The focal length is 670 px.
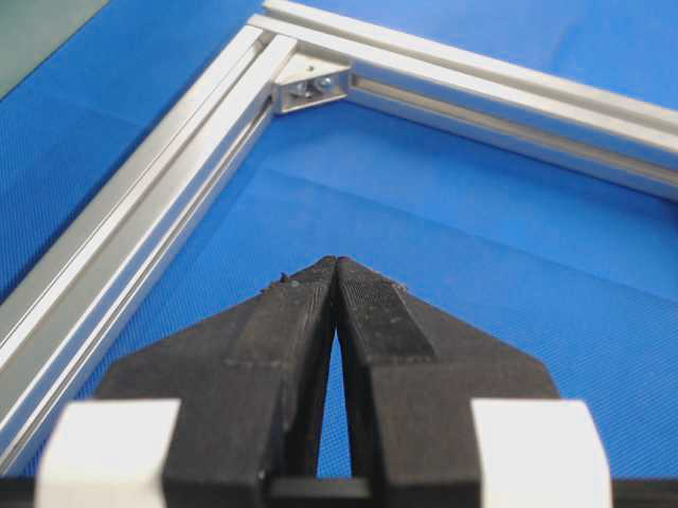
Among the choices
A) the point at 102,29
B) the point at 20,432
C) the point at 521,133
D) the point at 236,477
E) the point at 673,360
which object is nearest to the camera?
the point at 236,477

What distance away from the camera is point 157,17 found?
1.128ft

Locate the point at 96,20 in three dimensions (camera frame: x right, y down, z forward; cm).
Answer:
(-11.6, -11.6, 33.9)

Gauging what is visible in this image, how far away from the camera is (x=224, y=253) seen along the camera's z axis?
0.822 feet

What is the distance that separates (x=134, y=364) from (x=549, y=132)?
24.3cm

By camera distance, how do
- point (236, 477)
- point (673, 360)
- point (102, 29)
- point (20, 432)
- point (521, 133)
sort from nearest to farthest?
1. point (236, 477)
2. point (20, 432)
3. point (673, 360)
4. point (521, 133)
5. point (102, 29)

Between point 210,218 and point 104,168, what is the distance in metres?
0.052

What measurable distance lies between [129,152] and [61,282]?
0.262ft

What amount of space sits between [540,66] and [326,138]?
0.123 metres

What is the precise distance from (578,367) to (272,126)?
0.521ft

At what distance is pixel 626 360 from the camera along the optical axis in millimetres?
232

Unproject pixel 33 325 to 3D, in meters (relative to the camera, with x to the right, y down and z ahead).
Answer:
(-0.092, 0.024, 0.210)

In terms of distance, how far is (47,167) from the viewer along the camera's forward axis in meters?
0.273

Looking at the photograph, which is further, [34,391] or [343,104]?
[343,104]

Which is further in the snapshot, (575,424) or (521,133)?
(521,133)

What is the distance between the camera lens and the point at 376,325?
97mm

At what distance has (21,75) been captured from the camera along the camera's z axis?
0.309 m

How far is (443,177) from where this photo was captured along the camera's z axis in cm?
28.2

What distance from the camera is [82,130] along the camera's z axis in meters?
0.288

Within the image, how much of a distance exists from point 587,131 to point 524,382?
0.220m

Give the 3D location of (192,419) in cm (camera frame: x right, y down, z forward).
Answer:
(-1.4, 1.7, 6.8)

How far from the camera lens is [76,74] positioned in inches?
12.24
